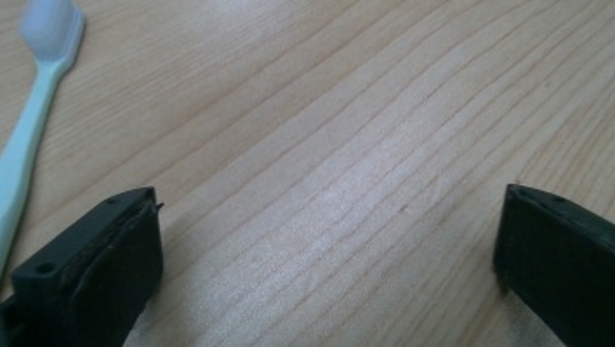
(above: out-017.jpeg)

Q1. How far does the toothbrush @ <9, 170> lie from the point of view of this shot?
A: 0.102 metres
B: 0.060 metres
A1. A

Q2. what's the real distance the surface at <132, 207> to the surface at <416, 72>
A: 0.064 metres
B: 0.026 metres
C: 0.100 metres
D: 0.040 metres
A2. C

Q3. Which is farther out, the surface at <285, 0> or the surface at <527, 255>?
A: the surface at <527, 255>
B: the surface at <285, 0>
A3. B

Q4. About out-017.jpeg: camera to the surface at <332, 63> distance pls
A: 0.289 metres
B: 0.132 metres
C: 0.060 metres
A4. B

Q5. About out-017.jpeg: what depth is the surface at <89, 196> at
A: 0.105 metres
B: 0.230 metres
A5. A

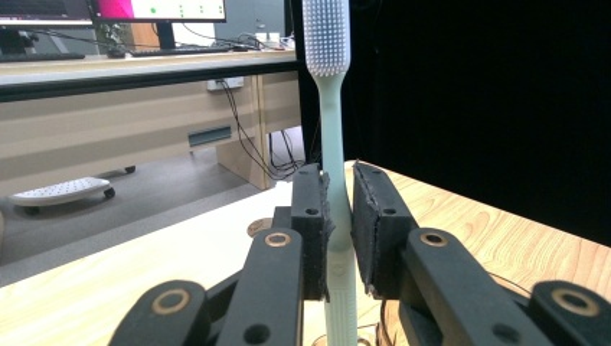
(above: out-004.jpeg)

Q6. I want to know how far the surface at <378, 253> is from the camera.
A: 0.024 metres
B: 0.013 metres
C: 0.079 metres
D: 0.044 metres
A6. C

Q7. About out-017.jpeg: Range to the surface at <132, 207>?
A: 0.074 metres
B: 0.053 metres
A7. A

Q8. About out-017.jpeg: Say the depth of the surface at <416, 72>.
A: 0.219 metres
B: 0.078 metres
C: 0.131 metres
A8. C

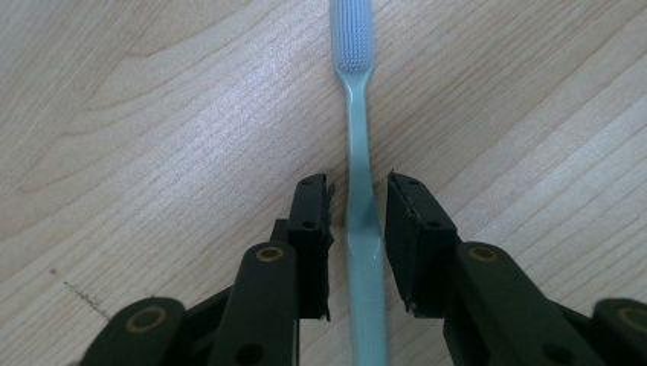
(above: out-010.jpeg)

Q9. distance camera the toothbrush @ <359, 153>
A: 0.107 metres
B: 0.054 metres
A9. A

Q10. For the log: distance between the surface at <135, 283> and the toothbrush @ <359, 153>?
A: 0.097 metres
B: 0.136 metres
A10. A

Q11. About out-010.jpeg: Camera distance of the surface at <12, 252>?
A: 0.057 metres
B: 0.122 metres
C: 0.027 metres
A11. B

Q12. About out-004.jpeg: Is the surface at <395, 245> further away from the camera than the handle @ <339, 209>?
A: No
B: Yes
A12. A

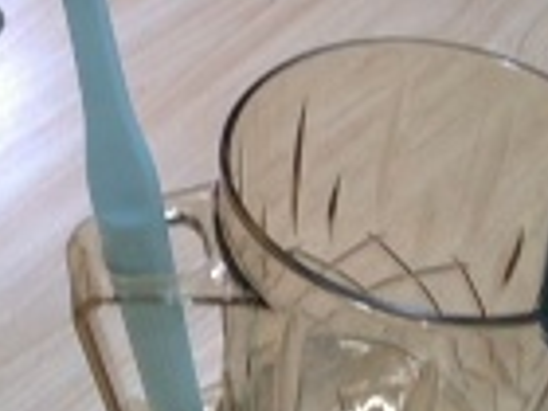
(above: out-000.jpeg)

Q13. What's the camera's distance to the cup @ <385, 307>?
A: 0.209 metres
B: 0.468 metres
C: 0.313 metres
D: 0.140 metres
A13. D

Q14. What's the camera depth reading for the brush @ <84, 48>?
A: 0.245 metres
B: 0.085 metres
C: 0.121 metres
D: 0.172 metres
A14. C

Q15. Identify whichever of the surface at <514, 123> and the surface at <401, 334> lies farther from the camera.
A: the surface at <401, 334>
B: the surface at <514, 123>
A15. B

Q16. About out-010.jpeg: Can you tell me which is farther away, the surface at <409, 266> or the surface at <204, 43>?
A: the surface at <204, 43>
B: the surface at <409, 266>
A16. A

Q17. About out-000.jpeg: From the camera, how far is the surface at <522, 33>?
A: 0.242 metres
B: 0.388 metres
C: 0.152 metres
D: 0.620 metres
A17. B

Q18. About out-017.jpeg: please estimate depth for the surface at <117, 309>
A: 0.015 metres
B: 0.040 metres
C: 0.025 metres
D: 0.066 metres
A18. D

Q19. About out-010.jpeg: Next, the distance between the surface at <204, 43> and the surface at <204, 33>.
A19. 0.003 metres

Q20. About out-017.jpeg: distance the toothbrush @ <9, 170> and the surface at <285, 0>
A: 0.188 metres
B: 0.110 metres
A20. B

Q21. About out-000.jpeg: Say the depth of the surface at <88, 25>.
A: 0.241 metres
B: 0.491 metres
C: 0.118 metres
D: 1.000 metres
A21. C

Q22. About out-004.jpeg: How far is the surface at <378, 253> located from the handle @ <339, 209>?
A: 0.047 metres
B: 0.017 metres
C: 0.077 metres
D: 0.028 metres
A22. D

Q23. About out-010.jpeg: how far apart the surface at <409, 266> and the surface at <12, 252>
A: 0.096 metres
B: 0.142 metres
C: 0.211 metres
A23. B

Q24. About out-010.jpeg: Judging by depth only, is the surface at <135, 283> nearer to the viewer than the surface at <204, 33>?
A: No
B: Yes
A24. A

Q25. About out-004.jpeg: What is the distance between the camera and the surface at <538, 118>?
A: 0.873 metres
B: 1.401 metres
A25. A

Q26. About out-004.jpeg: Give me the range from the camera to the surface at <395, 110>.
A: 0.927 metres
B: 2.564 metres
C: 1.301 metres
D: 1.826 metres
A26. C

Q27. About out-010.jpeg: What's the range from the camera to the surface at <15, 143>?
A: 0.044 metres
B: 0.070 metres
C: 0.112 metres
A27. C

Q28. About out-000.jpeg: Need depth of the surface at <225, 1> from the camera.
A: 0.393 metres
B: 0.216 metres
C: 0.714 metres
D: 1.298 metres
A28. A

